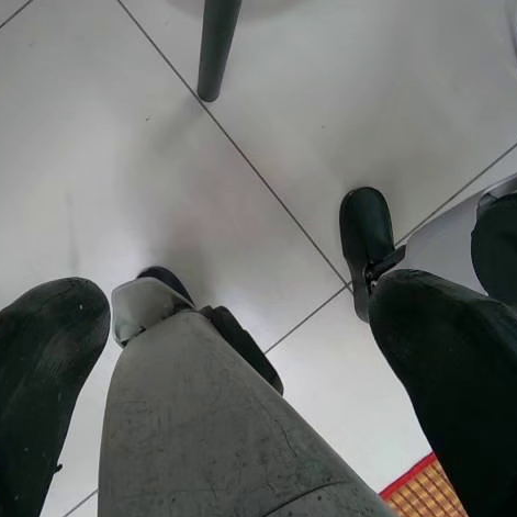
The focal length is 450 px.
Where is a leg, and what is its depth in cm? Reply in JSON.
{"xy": [214, 33], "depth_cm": 42.1}
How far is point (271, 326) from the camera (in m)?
0.644
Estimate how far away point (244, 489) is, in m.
0.104
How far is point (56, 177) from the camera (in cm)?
60.8
